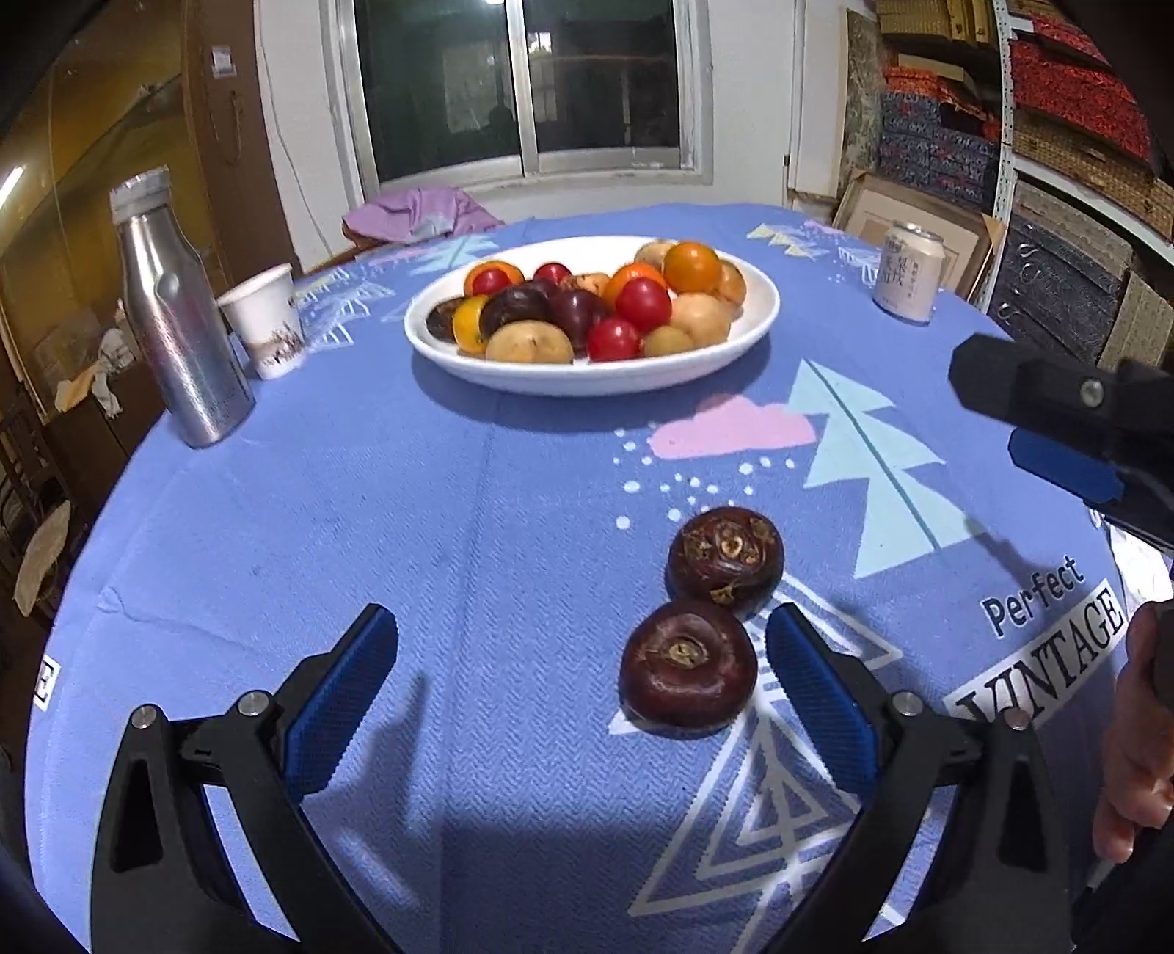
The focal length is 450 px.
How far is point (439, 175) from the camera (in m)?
1.180
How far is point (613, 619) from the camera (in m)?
0.152
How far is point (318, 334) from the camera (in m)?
0.365
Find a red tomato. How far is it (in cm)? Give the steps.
Position in the image: (613, 339)
Edge pixels: (587, 339), (640, 339)
Size in the image = 640 - 587 = 53 px
Real size ≈ 2.8 cm
Distance = focal length × real size / size in the image = 450 × 2.8 / 53 = 23.8 cm
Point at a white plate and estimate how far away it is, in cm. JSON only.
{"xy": [593, 253], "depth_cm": 37.1}
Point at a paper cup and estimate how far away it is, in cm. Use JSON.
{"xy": [258, 310], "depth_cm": 27.2}
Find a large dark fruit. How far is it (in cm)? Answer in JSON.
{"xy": [690, 664], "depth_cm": 12.0}
